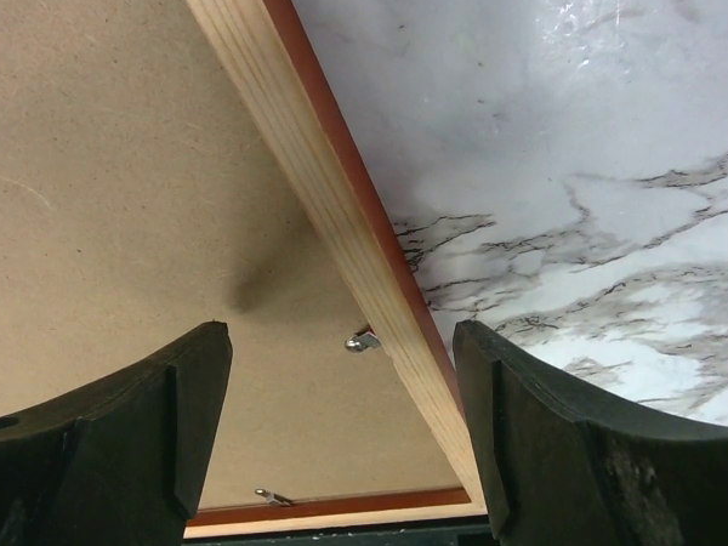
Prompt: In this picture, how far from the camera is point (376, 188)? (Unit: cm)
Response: 14 cm

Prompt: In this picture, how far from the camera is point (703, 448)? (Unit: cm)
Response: 4 cm

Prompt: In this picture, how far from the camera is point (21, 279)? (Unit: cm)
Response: 16 cm

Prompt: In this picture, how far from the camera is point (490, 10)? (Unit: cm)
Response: 10 cm

